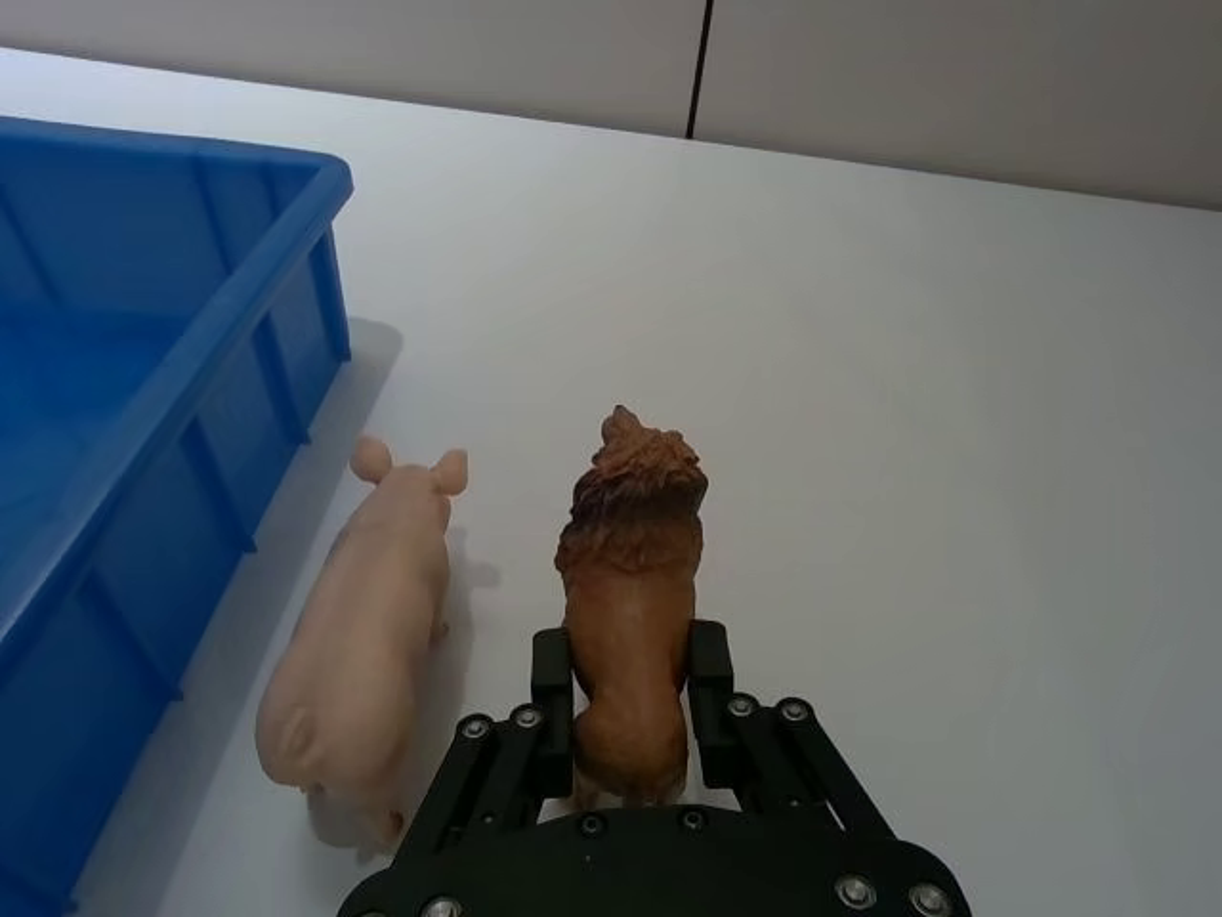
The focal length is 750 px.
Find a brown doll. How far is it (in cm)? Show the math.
Pixel: (631, 554)
Edges: (566, 605), (694, 614)
Size in pixels = √((694 − 566)² + (614 − 605)²) = 128 px
True size ≈ 2.8 cm
Distance = focal length × true size / size in pixels = 750 × 2.8 / 128 = 16.4 cm
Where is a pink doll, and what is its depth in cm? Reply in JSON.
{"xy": [373, 633], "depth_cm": 15.4}
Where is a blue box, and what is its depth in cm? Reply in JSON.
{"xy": [174, 409], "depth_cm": 16.6}
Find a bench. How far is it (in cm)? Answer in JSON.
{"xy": [917, 423], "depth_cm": 29.9}
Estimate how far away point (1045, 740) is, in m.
0.205
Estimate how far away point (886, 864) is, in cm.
10.2
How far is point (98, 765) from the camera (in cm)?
16.3
